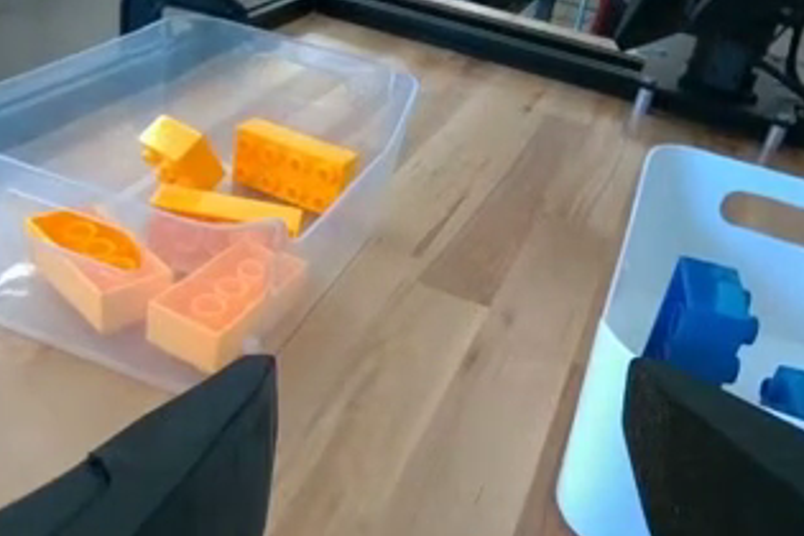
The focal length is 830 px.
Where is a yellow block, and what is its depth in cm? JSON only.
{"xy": [105, 274], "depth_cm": 28.4}
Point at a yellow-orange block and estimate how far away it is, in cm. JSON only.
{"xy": [292, 167], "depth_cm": 42.6}
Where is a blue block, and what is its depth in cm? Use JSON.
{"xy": [797, 391], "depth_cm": 30.7}
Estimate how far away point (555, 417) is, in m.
0.333
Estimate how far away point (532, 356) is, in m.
0.366
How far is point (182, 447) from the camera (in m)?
0.076
